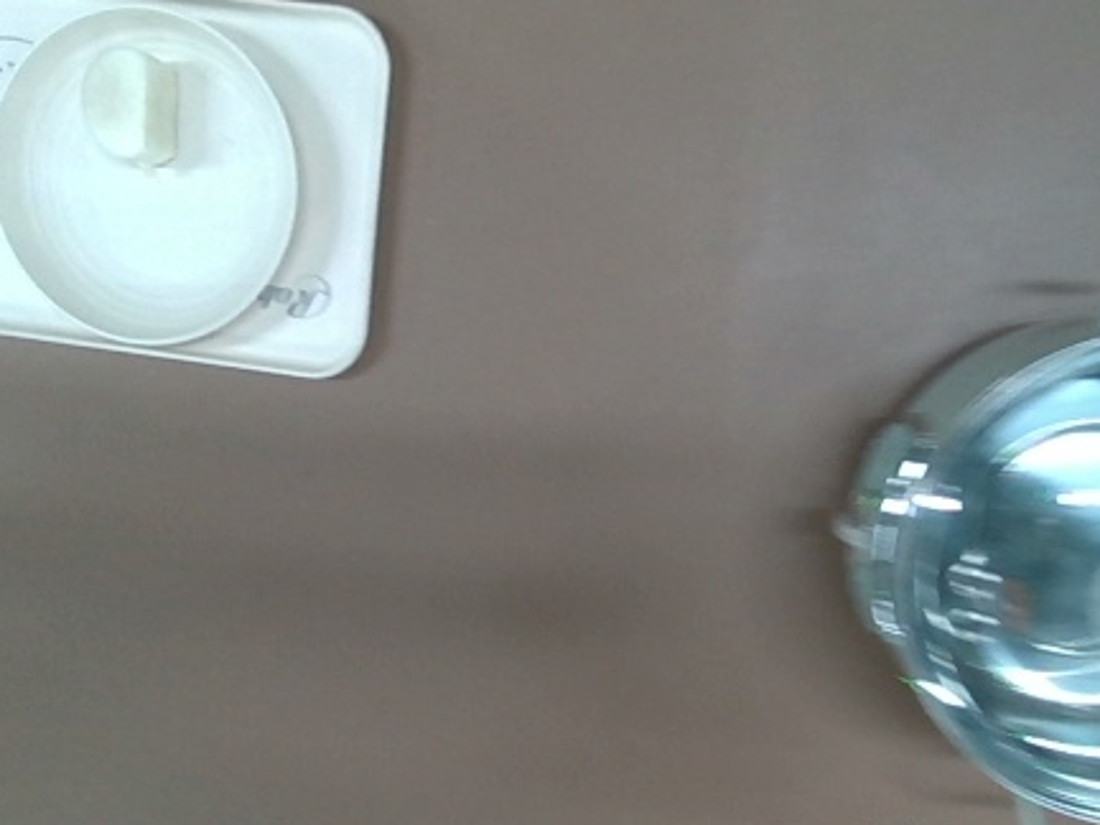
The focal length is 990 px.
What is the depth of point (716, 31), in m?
0.564
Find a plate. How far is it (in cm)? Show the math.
Pixel: (146, 253)
Edges: (27, 56), (261, 290)
Size in pixels = sqrt((261 - 27)**2 + (290 - 56)**2) = 331 px
Actual size ~ 19.7 cm
Depth = focal length * actual size / size in pixels = 990 * 19.7 / 331 = 58.9 cm
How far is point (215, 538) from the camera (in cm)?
64.9
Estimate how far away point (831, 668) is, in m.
0.616
